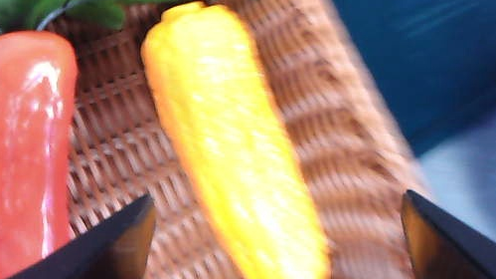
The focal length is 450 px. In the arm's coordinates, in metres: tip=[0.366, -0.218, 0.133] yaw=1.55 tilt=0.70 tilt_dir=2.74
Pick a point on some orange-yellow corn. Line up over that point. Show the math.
Orange-yellow corn: at (238, 166)
Spot straight below the gripper: (238, 211)
Gap right in the picture ~ -0.001 m
Gap up in the picture ~ 0.018 m
Picture right, in the arm's axes = (cos(yaw), sin(yaw)) = (cos(1.55), sin(1.55)) = (0.021, 1.000)
Picture up, in the arm's axes = (-sin(yaw), cos(yaw)) = (-1.000, 0.021)
Move = gap right * picture right + gap up * picture up = -0.001 * (0.021, 1.000) + 0.018 * (-1.000, 0.021) = (-0.018, -0.001) m
Target = tip + move = (0.366, -0.218) + (-0.018, -0.001) = (0.348, -0.219) m
Length of the move = sqrt((-0.018)**2 + (-0.001)**2) = 0.018 m
Lined up before the move (within 0.02 m)? 0.018 < 0.02, so yes
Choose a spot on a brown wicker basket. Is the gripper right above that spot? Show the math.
Brown wicker basket: at (342, 127)
Spot straight below the gripper: (238, 211)
Gap right in the picture ~ 0.044 m
Gap up in the picture ~ 0.036 m
Picture right, in the arm's axes = (cos(yaw), sin(yaw)) = (cos(1.55), sin(1.55)) = (0.021, 1.000)
Picture up, in the arm's axes = (-sin(yaw), cos(yaw)) = (-1.000, 0.021)
Move = gap right * picture right + gap up * picture up = 0.044 * (0.021, 1.000) + 0.036 * (-1.000, 0.021) = (-0.035, 0.045) m
Target = tip + move = (0.366, -0.218) + (-0.035, 0.045) = (0.331, -0.173) m
Length of the move = sqrt((-0.035)**2 + 0.045**2) = 0.057 m
Lined up (within 0.02 m)? 0.057 >= 0.02, so no
